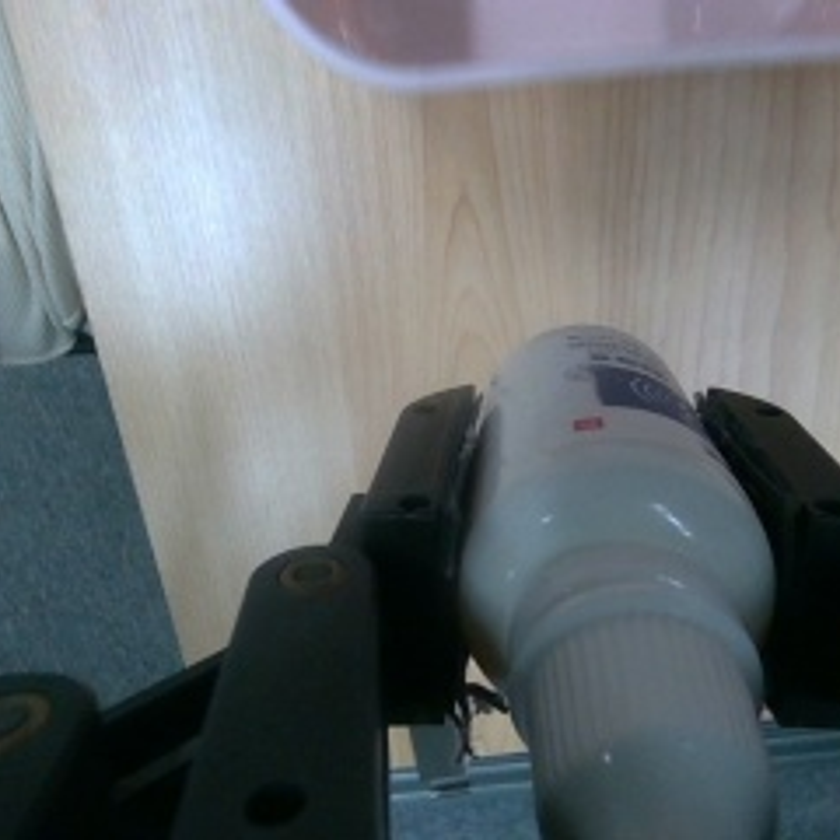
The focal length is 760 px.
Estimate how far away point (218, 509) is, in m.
0.282
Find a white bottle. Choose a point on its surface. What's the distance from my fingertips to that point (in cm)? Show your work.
Where the fingertips would meet: at (573, 463), depth ≈ 11.2 cm
White bottle: at (614, 526), depth ≈ 7.2 cm
Forward = object depth - fingertip depth = 7.2 - 11.2 = -4.0 cm
Right of the fingertips ≈ 0.1 cm
Down from the fingertips ≈ 0.4 cm
Distance = sqrt(forward^2 + right^2 + down^2) = sqrt((-4.0)^2 + 0.1^2 + 0.4^2) = 4.0 cm
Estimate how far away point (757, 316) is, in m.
0.277
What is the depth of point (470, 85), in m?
0.236
